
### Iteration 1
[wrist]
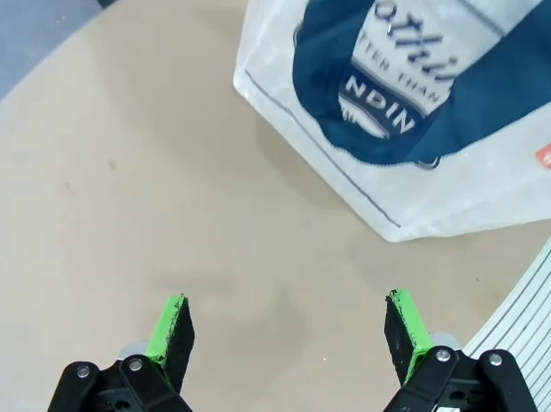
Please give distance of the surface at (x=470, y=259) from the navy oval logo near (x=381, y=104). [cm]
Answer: 22.8 centimeters
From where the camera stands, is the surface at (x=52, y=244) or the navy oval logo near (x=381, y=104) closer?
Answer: the navy oval logo near (x=381, y=104)

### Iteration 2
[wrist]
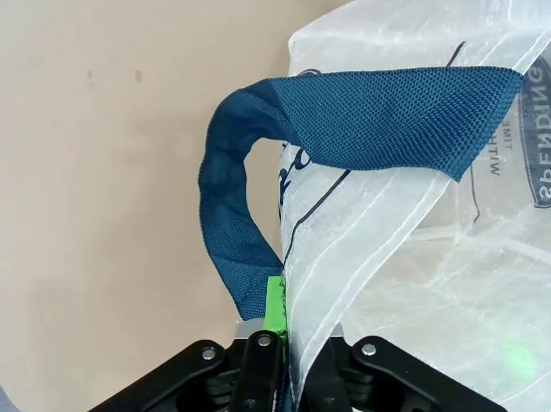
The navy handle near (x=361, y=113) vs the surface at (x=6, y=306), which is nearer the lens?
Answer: the navy handle near (x=361, y=113)

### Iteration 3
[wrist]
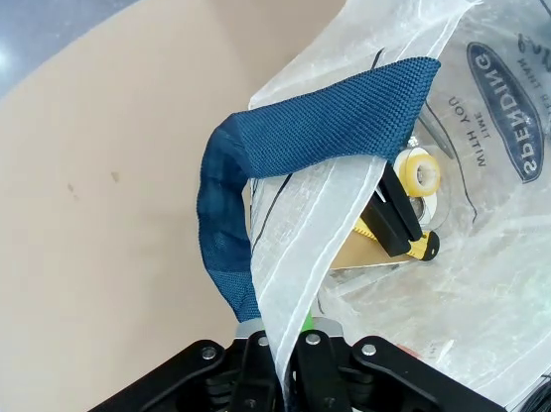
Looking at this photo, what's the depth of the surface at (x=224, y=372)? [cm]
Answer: 10.0 centimeters
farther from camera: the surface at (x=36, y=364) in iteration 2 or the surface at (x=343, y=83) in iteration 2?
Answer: the surface at (x=36, y=364) in iteration 2

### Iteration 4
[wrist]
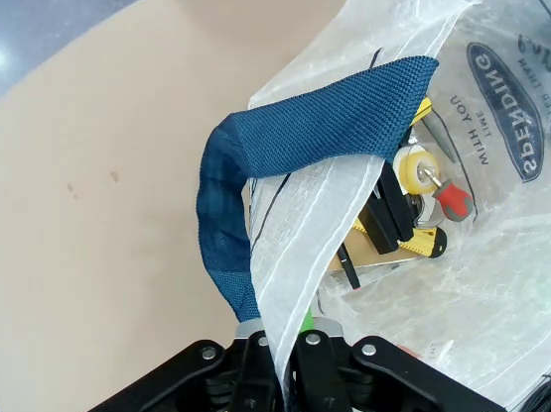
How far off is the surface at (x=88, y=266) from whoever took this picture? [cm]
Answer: 37.5 centimeters
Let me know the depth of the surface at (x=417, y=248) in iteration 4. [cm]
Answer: 35.7 centimeters
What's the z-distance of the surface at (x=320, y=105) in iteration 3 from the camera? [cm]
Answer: 11.2 centimeters
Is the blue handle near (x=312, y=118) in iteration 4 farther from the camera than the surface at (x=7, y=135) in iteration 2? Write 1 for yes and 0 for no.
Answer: 0
